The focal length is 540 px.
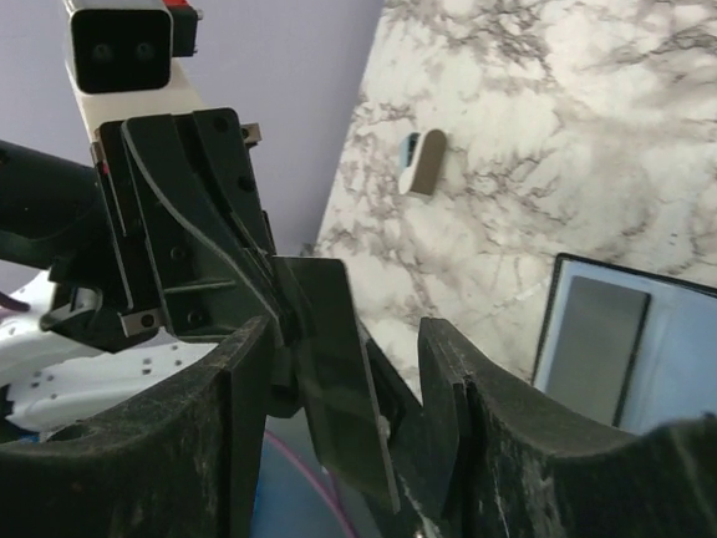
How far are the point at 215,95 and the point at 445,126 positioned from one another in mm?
341

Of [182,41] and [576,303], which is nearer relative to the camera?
[182,41]

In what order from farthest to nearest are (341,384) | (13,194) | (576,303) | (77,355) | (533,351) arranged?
(77,355) > (533,351) > (576,303) > (13,194) > (341,384)

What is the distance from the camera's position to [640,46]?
307 millimetres

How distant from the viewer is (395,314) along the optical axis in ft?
1.75

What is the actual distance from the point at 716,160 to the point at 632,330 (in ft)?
0.30

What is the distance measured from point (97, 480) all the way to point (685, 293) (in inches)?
10.52

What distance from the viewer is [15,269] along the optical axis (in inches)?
27.18

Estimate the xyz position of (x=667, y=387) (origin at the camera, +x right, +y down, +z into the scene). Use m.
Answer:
(0.147, 0.057, 0.252)

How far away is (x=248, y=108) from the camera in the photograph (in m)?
0.71

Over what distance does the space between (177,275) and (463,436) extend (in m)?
0.18

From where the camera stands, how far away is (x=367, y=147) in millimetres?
655

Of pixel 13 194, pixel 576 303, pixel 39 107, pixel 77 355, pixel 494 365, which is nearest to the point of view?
pixel 494 365

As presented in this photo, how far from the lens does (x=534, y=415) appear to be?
79 mm

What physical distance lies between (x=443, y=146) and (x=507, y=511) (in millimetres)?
446

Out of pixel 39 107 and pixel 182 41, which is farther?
pixel 39 107

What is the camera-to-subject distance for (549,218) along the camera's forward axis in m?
0.35

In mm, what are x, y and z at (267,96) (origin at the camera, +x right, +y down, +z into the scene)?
(-121, -228, 714)

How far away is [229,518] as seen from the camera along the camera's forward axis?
10.3 cm

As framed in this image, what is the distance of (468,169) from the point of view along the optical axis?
1.481ft

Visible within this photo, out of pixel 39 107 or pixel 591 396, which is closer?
pixel 591 396

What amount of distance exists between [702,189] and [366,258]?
15.33 inches

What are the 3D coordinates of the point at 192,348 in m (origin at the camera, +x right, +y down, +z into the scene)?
(-0.156, 0.074, 0.512)
